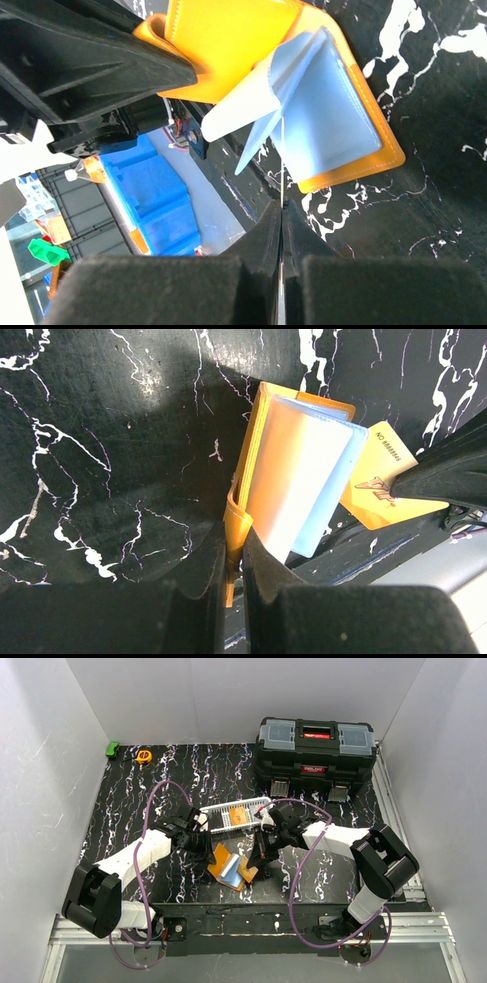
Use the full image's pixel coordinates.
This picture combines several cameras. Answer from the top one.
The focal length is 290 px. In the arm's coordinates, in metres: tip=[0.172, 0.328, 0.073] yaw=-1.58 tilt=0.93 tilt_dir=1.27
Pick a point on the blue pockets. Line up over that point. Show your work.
Blue pockets: at (323, 115)
Spot straight below the gripper: (351, 164)
Gap right in the picture ≈ -0.023 m
Gap up in the picture ≈ 0.024 m
Picture right, in the arm's axes = (cos(yaw), sin(yaw)) = (cos(-1.58), sin(-1.58)) = (-0.009, -1.000)
Picture up, in the arm's axes = (-sin(yaw), cos(yaw)) = (1.000, -0.009)
Move = gap right * picture right + gap up * picture up = -0.023 * (-0.009, -1.000) + 0.024 * (1.000, -0.009) = (0.024, 0.023) m
Goal = tip + move = (0.172, 0.328) + (0.024, 0.023) = (0.196, 0.351) m
Length of the move = sqrt(0.024^2 + 0.023^2) = 0.033 m
Lined up before moving (within 0.02 m)? 0.033 >= 0.02, so no
